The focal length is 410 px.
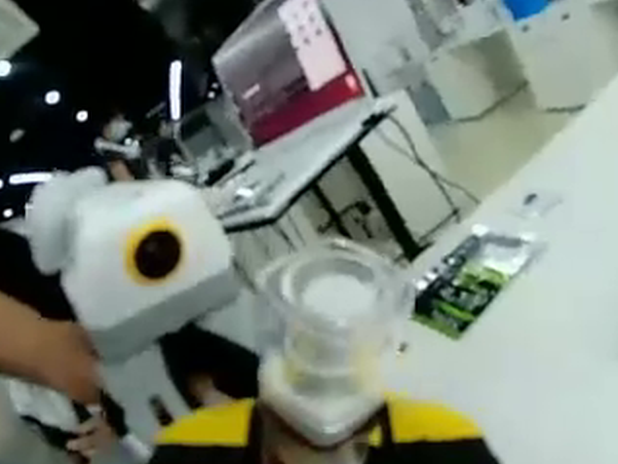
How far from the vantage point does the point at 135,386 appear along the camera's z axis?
0.149m

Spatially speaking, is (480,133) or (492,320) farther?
(480,133)

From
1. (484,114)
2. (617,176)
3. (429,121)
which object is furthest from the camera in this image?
(429,121)

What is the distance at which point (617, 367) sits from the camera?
0.710ft

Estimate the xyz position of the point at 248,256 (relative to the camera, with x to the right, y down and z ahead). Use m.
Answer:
(-0.275, 0.111, 1.841)

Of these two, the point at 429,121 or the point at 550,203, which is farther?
the point at 429,121

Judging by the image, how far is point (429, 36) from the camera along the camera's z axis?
11.582 feet

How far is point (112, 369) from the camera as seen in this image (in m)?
0.154

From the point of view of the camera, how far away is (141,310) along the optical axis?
0.516 feet

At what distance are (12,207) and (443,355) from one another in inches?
228.71

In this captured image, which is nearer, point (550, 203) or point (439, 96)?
point (550, 203)

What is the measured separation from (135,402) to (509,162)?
259.2 cm

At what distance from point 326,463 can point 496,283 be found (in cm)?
33.7

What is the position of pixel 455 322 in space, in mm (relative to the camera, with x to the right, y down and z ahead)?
(142, 89, 374)

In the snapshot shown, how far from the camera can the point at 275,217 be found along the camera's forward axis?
1.448ft

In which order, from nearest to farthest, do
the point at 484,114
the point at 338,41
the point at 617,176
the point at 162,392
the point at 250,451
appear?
the point at 250,451 → the point at 162,392 → the point at 617,176 → the point at 338,41 → the point at 484,114

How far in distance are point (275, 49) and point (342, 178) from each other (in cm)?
146.1

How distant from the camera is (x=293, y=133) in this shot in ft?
2.273

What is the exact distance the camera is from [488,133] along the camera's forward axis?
117.02 inches

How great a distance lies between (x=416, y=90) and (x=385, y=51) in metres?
0.615

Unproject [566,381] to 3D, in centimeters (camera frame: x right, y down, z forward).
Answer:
(18.5, 11.0, 23.9)

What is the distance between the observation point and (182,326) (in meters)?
0.178

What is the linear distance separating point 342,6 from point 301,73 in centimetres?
424.8
